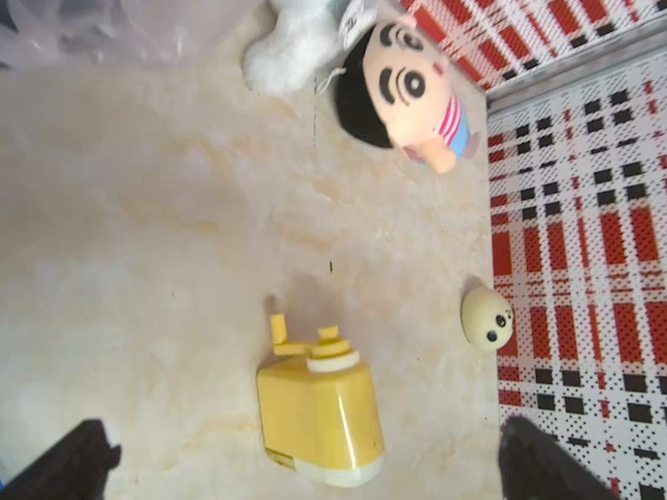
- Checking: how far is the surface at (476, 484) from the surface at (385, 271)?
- ~25.5 centimetres
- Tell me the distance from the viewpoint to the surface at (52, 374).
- ~21.8 centimetres
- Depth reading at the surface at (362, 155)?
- ~43.4 centimetres
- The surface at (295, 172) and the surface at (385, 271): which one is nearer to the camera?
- the surface at (295, 172)
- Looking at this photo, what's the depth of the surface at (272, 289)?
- ~32.9 centimetres
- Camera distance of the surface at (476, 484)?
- ~49.7 centimetres
